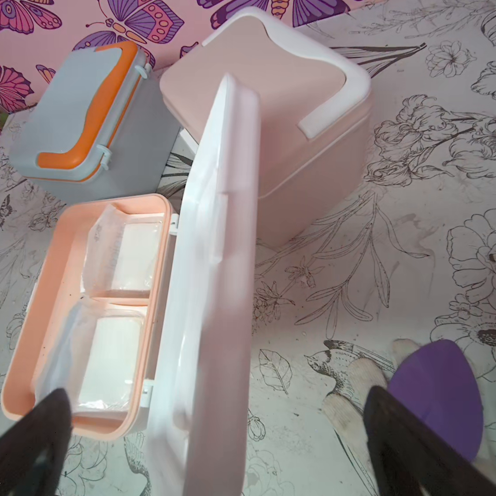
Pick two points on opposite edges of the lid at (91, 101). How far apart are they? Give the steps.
True size ≈ 21.6 cm
Edge pixels: (47, 178), (127, 41)
Size in the image = √((127 - 47)² + (178 - 41)²) = 159 px
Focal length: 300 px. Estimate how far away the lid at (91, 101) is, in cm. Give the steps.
Depth = focal length · true size / size in the image = 300 · 21.6 / 159 = 40.8 cm
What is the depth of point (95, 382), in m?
0.29
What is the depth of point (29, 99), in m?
0.81
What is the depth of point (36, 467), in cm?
8.1
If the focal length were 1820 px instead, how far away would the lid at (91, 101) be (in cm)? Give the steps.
Depth = focal length · true size / size in the image = 1820 · 21.6 / 159 = 247.2 cm
